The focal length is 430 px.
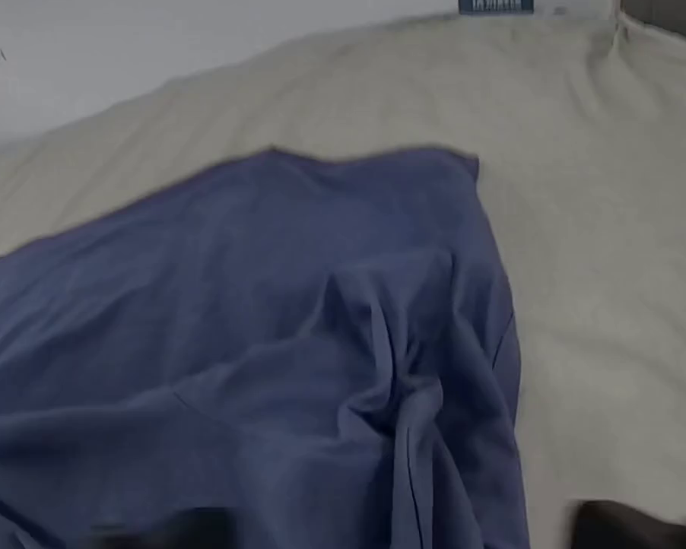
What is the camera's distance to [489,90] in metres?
0.450

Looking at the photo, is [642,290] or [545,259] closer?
[642,290]

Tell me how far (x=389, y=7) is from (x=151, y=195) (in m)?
0.732

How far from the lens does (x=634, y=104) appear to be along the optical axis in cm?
37.4

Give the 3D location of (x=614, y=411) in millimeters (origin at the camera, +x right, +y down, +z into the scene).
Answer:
(130, 65, 173)

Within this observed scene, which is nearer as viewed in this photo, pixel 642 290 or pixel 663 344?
pixel 663 344

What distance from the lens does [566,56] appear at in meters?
0.505

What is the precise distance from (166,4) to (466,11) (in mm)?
685

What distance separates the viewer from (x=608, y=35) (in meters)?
0.567

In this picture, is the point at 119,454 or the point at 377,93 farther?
the point at 377,93

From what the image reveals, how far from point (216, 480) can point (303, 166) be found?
0.260 meters

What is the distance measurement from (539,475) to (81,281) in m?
0.378

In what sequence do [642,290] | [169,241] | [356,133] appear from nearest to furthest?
[642,290], [169,241], [356,133]

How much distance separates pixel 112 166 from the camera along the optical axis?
541mm

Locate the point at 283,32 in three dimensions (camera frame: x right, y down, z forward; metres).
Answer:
(-0.151, -0.554, 0.900)

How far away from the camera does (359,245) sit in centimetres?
28.1

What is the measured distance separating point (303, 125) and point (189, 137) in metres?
0.171

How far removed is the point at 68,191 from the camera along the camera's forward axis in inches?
20.70

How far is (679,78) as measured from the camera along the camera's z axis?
40.9 centimetres

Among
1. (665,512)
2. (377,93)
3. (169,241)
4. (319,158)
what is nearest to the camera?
(665,512)

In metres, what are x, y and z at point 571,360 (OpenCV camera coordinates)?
(0.117, 0.044, 0.199)

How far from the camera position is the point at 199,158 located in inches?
18.43

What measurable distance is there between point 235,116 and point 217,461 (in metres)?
0.462
